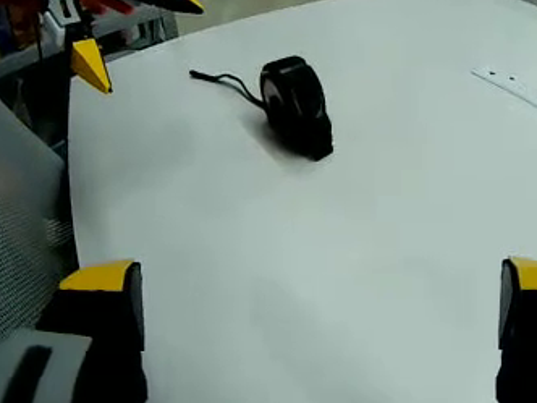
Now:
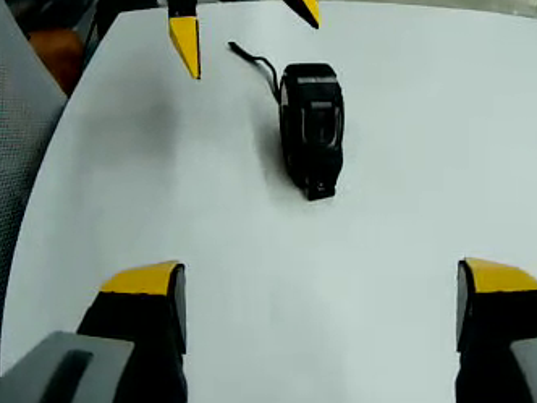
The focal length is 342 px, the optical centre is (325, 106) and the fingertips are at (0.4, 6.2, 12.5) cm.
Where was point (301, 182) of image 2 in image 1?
[304, 149]
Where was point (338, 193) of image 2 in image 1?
[335, 150]
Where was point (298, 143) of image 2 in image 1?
[295, 117]
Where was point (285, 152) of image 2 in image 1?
[281, 134]
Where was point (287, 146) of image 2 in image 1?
[281, 128]
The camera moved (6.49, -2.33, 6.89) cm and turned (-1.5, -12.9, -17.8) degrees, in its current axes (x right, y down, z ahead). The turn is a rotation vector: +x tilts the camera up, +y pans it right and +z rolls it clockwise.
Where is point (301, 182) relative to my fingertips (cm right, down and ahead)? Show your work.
Match in image 1: (304, 149)
Lens distortion: small
With the camera's turn undone = (304, 149) rotated by (1.5, 12.9, 17.8) degrees = (369, 144)
Shift in x = 369 − 301 = 68 px
Pixels from centre = 369 − 325 = 44 px
Depth = (focal length × move right − pixels from centre × move ahead) ÷ shift = (342 × 6.49 − 44 × 6.89) ÷ 68 = (2219.58 − 303.16) ÷ 68 = 1916.42 ÷ 68 = 28.2 cm
Right of the camera = (x − centre x) × depth ÷ focal length = (301 − 325) × 28.2 ÷ 342 = -2.0 cm
Down from the camera = (y − centre y) × depth ÷ focal length = (182 − 106) × 28.2 ÷ 342 = 6.3 cm
From the fingertips = (right, down, depth) − fingertips = (-2.0, 6.3, 28.2) − (0.4, 6.2, 12.5) = (-2.4, 0.1, 15.7) cm
Between the fingers? no
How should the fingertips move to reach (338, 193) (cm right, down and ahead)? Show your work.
Match in image 1: (335, 150)
Lens distortion: small
With the camera's turn undone = (335, 150) rotated by (1.5, 12.9, 17.8) degrees = (399, 155)
Shift in x = 399 − 338 = 61 px
Pixels from centre = 399 − 325 = 74 px
Depth = (focal length × move right − pixels from centre × move ahead) ÷ shift = (342 × 6.49 − 74 × 6.89) ÷ 61 = (2219.58 − 509.86) ÷ 61 = 1709.72 ÷ 61 = 28.0 cm
Right of the camera ≈ 1.1 cm
Down from the camera ≈ 7.3 cm
From the fingertips = (right, down, depth) − fingertips = (1.1, 7.3, 28.0) − (0.4, 6.2, 12.5) = (0.7, 1.1, 15.5) cm
Between the fingers? no
